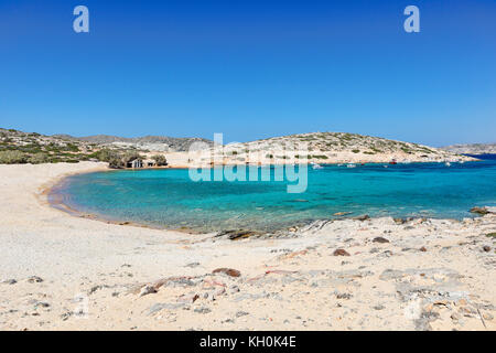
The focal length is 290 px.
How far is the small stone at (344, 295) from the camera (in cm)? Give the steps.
Edge pixels: (335, 295), (352, 295)
Real span ≈ 37.5 cm
Span in the image = 352 - 335 = 17 px
Depth = focal length × real span / span in the image = 290 × 37.5 / 17 = 639.7 cm
